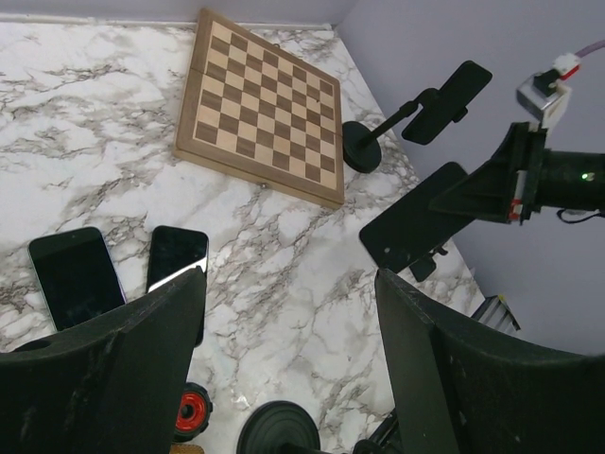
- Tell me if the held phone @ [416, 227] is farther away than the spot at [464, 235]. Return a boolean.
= False
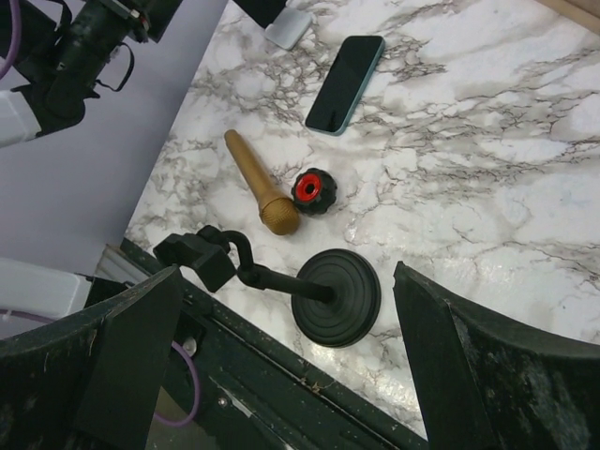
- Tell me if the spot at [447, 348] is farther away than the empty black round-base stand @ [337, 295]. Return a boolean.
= False
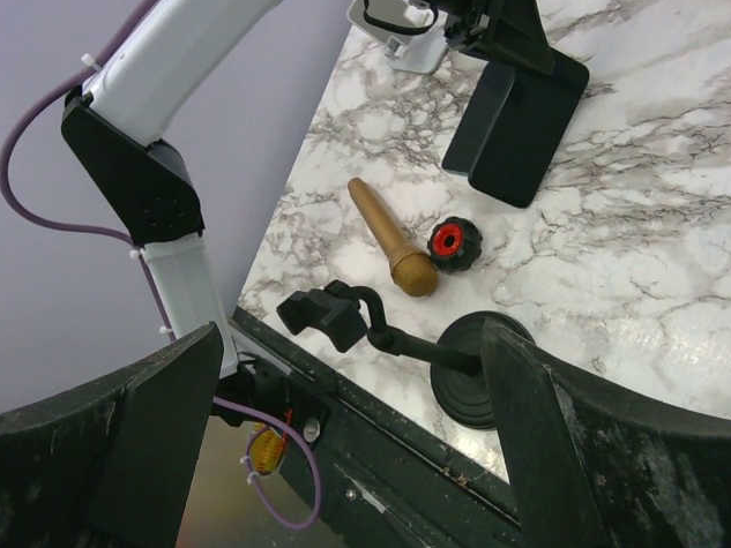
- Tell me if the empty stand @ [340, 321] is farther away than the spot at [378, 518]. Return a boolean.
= False
